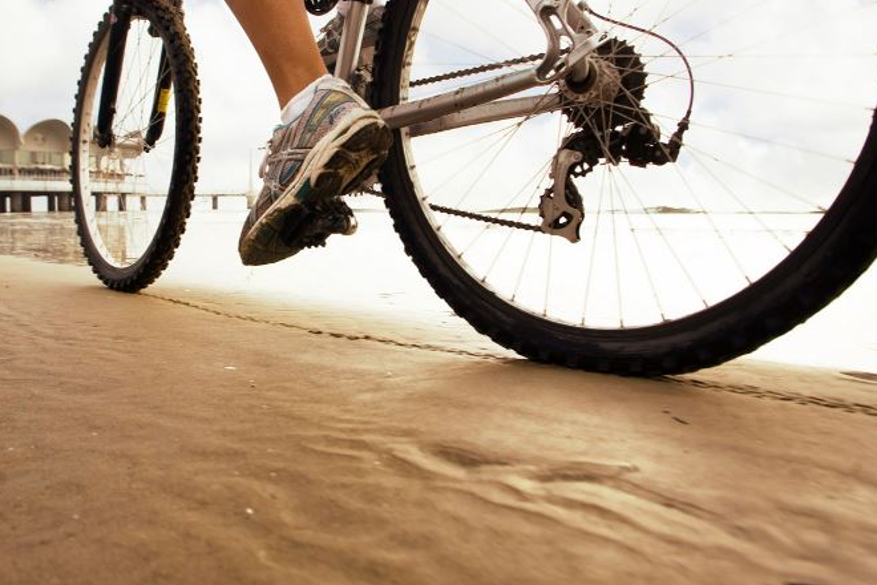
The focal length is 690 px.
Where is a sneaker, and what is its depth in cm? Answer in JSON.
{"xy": [312, 173], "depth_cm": 76.7}
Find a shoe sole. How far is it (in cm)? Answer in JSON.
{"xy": [319, 185], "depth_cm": 77.9}
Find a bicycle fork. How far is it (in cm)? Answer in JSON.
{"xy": [121, 35], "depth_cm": 145.9}
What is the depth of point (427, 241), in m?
0.922
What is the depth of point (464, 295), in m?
0.872
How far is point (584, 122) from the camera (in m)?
0.817
